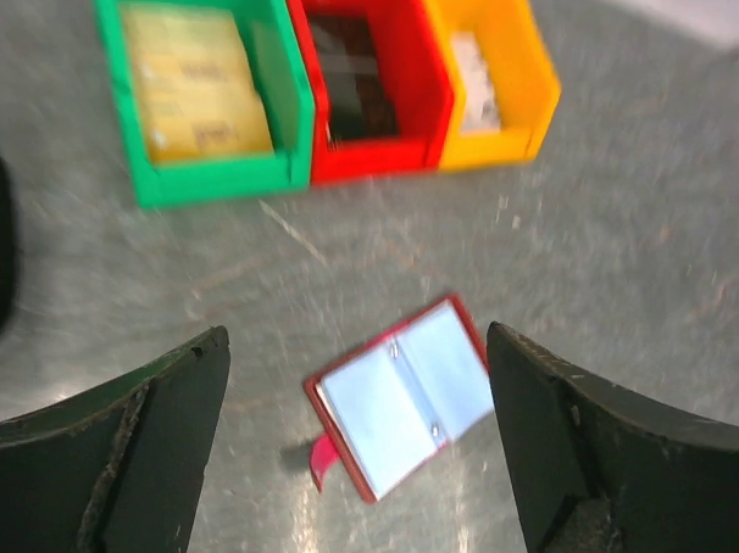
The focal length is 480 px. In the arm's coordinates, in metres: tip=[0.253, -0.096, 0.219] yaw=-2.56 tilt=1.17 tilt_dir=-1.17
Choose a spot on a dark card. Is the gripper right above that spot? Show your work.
Dark card: pixel (350, 87)
Going straight down, the gripper lands at: (239, 379)
Offset right in the picture ≈ 0.075 m
Offset up in the picture ≈ 0.251 m
Picture right, in the arm's axes = (cos(yaw), sin(yaw)) = (cos(-2.56), sin(-2.56)) = (-0.836, -0.549)
Picture up, in the arm's axes = (-sin(yaw), cos(yaw)) = (0.549, -0.836)
Move = offset right × picture right + offset up × picture up = 0.075 × (-0.836, -0.549) + 0.251 × (0.549, -0.836) = (0.075, -0.251) m
New position = tip + move = (0.253, -0.096) + (0.075, -0.251) = (0.328, -0.347) m
Length of the move = √(0.075² + (-0.251)²) = 0.262 m
Lined up (within 0.02 m)? 0.262 ≥ 0.02, so no
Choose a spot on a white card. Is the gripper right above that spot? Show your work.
White card: pixel (477, 87)
Going straight down, the gripper lands at: (239, 379)
Offset right in the picture ≈ 0.209 m
Offset up in the picture ≈ 0.289 m
Picture right, in the arm's axes = (cos(yaw), sin(yaw)) = (cos(-2.56), sin(-2.56)) = (-0.836, -0.549)
Picture up, in the arm's axes = (-sin(yaw), cos(yaw)) = (0.549, -0.836)
Move = offset right × picture right + offset up × picture up = 0.209 × (-0.836, -0.549) + 0.289 × (0.549, -0.836) = (-0.016, -0.356) m
New position = tip + move = (0.253, -0.096) + (-0.016, -0.356) = (0.237, -0.452) m
Length of the move = √((-0.016)² + (-0.356)²) = 0.356 m
Lined up (within 0.02 m)? 0.356 ≥ 0.02, so no
